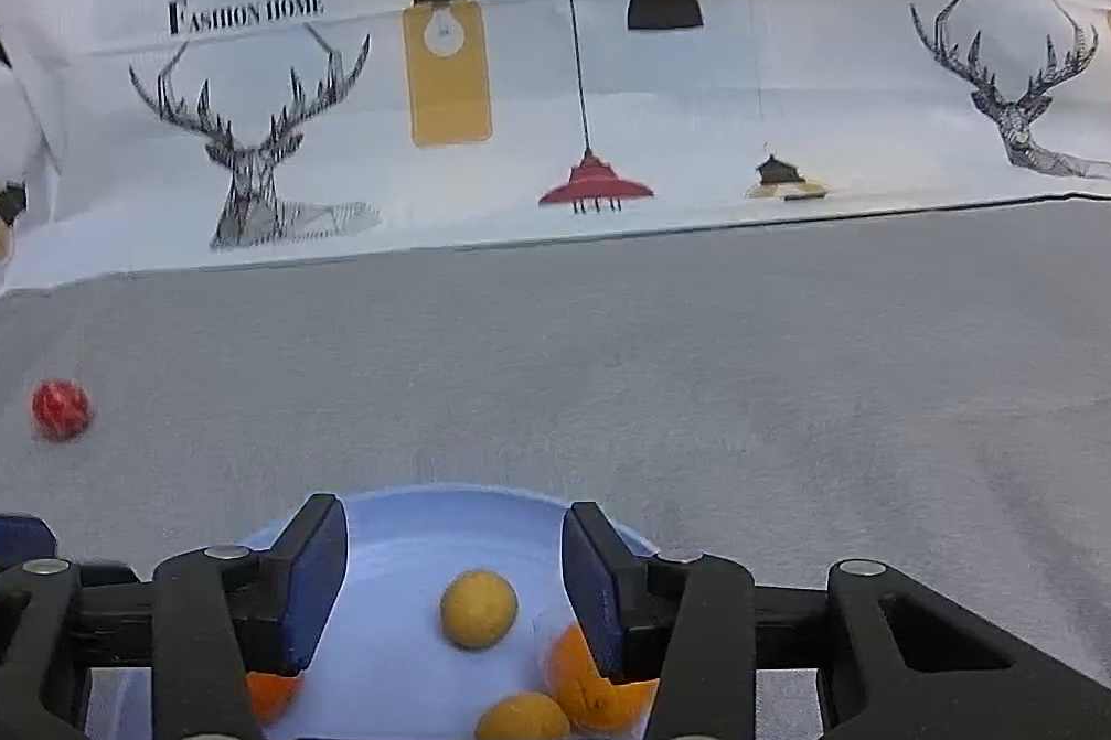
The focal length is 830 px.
the red fruit at x=62, y=408 is the destination; in depth from the camera, the plate at x=386, y=676 goes farther
In the photo, the plate at x=386, y=676 appears, relative to the orange at x=601, y=706, more to the left.
the on-screen vertical direction for getting the red fruit at x=62, y=408 to the plate at x=386, y=676 is down
